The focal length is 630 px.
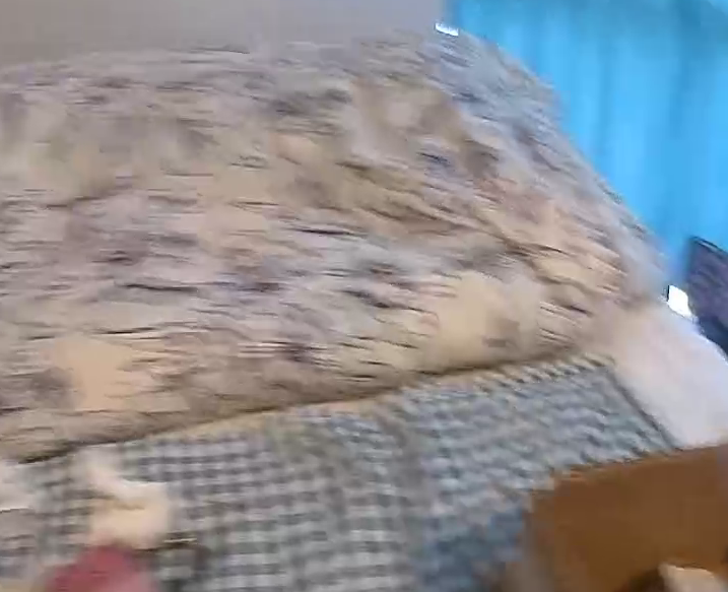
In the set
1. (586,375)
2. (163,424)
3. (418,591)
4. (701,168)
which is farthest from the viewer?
(701,168)

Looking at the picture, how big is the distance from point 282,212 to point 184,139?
6.73 inches

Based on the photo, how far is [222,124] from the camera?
0.737 meters

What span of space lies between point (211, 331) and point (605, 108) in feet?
4.413

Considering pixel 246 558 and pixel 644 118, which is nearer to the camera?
pixel 246 558

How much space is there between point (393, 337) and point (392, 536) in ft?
0.630

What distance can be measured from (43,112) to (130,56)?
14.7 centimetres

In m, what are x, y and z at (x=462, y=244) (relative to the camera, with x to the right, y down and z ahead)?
(0.098, -0.054, 0.625)

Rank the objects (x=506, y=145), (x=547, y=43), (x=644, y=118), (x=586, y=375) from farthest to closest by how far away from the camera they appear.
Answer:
(x=644, y=118), (x=547, y=43), (x=506, y=145), (x=586, y=375)

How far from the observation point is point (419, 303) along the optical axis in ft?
1.901

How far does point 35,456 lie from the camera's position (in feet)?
1.604

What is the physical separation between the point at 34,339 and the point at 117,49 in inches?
30.72

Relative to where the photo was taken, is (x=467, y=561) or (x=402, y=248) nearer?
(x=467, y=561)

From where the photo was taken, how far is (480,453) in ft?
1.666

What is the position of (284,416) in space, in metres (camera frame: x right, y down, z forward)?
(-0.069, 0.105, 0.538)

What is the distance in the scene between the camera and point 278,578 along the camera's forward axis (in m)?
0.406

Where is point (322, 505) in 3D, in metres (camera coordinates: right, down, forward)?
(-0.031, 0.160, 0.461)

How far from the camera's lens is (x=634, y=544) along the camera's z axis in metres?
0.343

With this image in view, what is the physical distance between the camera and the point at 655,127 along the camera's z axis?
5.169 ft

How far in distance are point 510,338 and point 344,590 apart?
29.3cm

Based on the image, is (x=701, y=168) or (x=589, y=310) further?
(x=701, y=168)

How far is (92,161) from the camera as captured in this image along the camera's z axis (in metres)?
0.719

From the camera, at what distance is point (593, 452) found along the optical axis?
513mm
